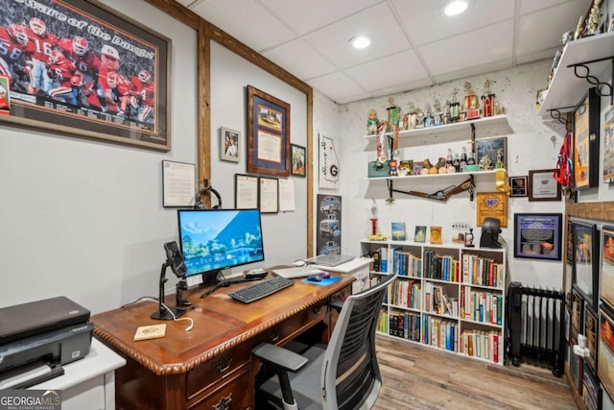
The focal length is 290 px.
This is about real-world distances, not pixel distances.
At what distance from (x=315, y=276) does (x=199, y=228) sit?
83cm

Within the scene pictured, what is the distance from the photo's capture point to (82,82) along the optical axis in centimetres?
140

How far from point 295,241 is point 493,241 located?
1.80m

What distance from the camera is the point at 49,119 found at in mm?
1294

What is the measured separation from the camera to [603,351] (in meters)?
1.42

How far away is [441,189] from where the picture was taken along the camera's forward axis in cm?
304

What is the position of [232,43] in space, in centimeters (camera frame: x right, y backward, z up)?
(-56, -217, 121)

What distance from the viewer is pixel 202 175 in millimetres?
1946

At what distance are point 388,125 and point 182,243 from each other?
2596mm

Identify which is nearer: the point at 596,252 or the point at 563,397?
the point at 596,252

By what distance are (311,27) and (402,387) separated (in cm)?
274

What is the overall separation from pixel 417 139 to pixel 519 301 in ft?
5.91

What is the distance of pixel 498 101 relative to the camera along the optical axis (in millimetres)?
2775

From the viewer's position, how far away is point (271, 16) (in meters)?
1.95

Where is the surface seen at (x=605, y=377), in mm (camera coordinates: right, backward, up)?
(1432, -1384, -827)

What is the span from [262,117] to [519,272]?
2.74m

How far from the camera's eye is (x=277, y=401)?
1253 mm

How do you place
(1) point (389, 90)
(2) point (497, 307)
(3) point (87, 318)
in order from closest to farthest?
(3) point (87, 318), (2) point (497, 307), (1) point (389, 90)

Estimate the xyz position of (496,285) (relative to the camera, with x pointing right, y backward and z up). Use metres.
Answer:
(1.66, -2.54, -0.71)

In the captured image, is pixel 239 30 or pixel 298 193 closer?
pixel 239 30

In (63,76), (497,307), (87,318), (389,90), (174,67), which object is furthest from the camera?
(389,90)

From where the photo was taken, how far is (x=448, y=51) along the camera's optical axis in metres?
2.38

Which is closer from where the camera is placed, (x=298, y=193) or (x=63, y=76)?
(x=63, y=76)
